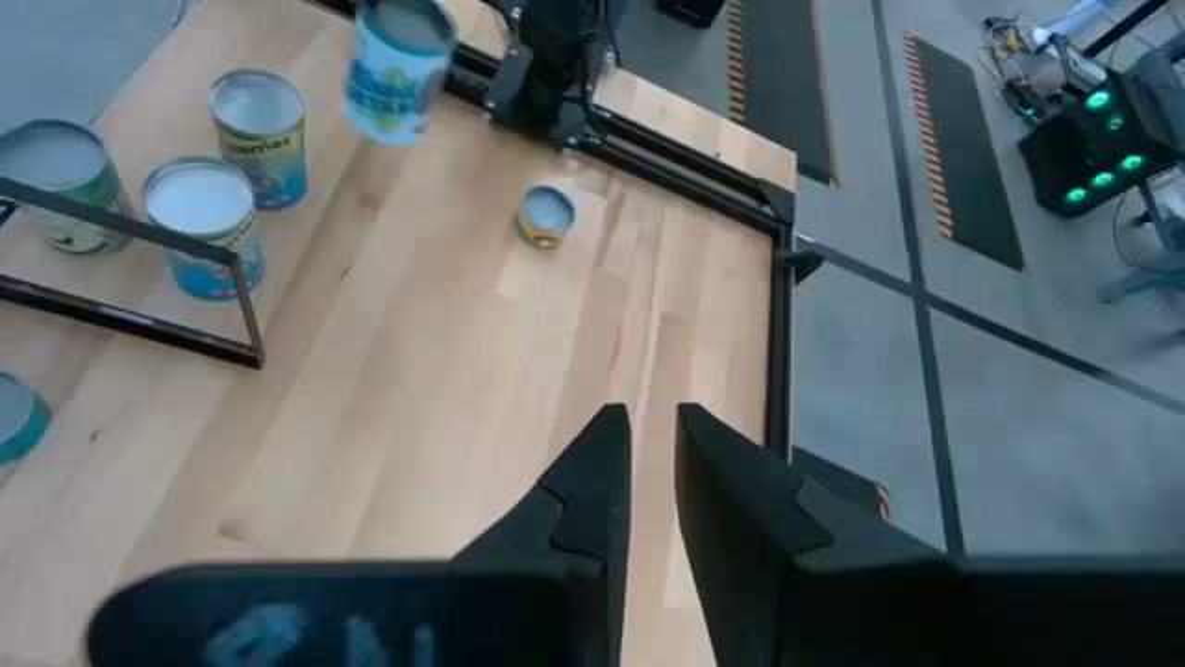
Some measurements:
the can at [256, 104] aperture needed ... 6.3 centimetres
the can at [256, 104] distance to camera ... 46.9 centimetres
d(the black frame bar at [23, 293], the can at [256, 104]) ... 23.8 centimetres
the can at [256, 104] size along longest axis ... 11.4 centimetres
